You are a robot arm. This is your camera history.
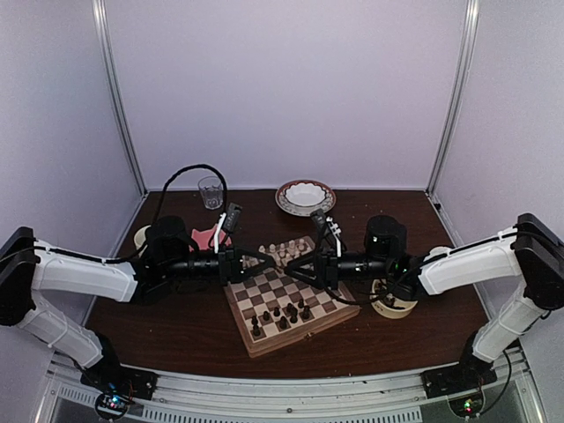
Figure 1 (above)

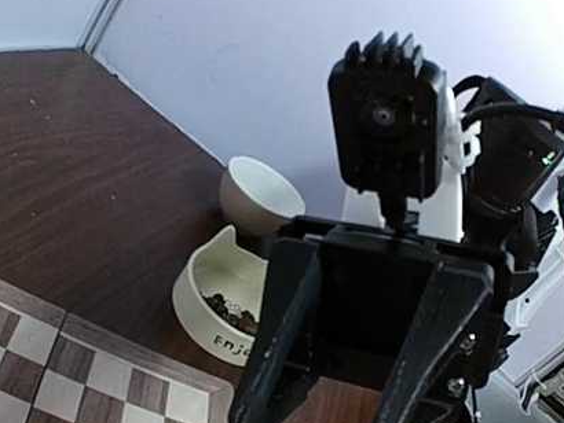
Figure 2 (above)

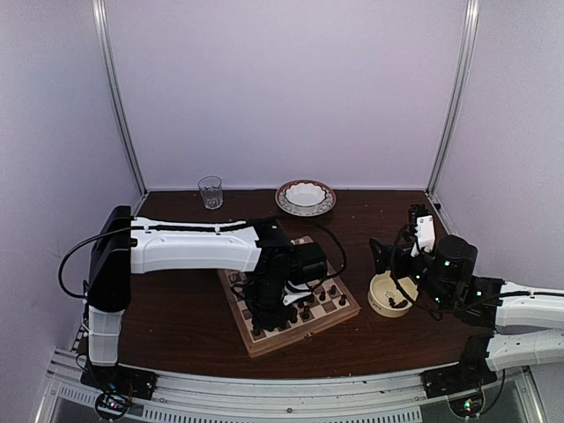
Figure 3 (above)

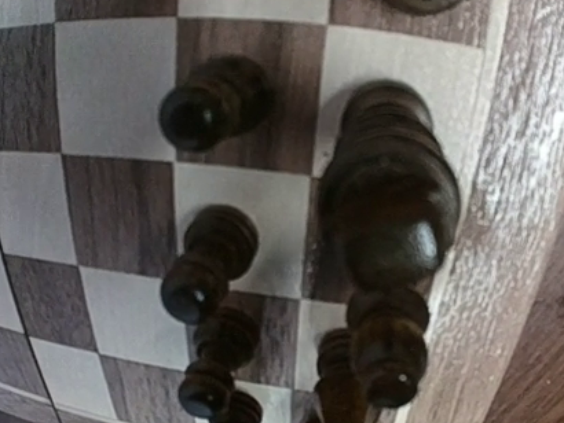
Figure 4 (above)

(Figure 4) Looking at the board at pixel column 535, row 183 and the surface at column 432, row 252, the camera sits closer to the surface at column 432, row 252.
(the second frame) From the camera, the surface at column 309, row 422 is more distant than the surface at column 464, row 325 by 262 mm.
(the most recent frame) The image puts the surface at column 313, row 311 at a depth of 108 mm.
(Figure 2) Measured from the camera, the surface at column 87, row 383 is 275 mm away.
